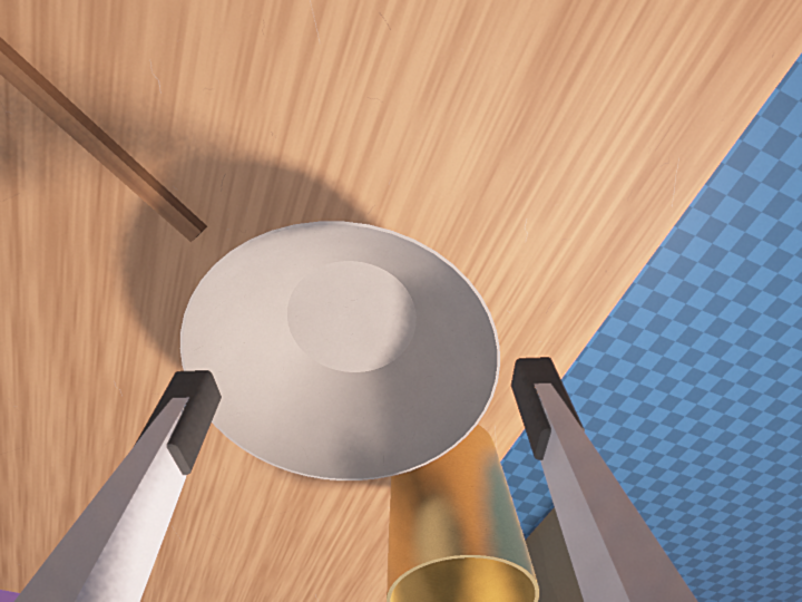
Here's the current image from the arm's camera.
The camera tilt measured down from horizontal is 62°.
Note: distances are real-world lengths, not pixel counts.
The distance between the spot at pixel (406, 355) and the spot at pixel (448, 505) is 0.09 metres.
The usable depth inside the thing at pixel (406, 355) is 0.05 metres.
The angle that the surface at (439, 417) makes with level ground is 56°.
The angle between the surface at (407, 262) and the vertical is 39°.
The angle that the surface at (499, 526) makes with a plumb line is 1°.
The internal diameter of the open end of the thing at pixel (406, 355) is 0.16 metres.
